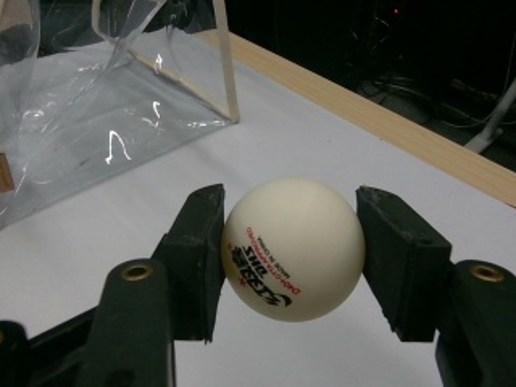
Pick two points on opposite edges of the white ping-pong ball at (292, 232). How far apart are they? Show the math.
Actual size ≈ 3.7 cm
Edges: (292, 178), (292, 321)
Size in the image = 321 - 178 = 143 px
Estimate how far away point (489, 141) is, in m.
1.446
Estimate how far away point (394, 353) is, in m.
0.217
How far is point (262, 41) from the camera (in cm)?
153.2
